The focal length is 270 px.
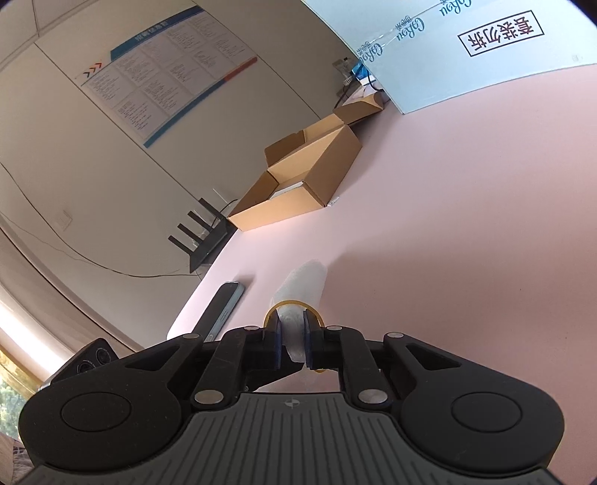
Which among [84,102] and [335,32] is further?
[84,102]

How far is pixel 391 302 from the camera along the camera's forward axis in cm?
19.7

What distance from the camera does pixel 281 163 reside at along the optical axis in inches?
24.07

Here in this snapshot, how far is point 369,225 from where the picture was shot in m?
0.29

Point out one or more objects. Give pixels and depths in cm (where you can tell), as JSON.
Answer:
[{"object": "yellow rubber band", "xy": [293, 302]}, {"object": "router", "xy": [202, 239], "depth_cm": 146.9}, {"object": "bag", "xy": [304, 280]}, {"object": "phone", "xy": [220, 310], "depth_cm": 38.7}]

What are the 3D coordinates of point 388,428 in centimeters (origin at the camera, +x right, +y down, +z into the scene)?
(1.9, 3.4, 4.3)

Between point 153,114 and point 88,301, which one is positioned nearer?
point 88,301

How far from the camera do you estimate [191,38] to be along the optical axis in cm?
153.4

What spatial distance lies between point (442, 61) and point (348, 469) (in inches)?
17.92

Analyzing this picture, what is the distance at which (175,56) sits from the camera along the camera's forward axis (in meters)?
1.48

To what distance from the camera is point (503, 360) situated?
10.5cm

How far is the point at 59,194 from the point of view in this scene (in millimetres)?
1123

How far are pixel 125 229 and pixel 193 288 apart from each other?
0.52 meters

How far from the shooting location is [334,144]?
418 millimetres

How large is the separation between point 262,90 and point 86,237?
1.56 meters

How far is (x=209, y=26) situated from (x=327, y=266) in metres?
2.29

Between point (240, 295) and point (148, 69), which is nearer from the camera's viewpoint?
point (240, 295)

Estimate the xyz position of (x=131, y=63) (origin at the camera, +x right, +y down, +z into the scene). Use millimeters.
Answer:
(-1046, -1234, 1323)
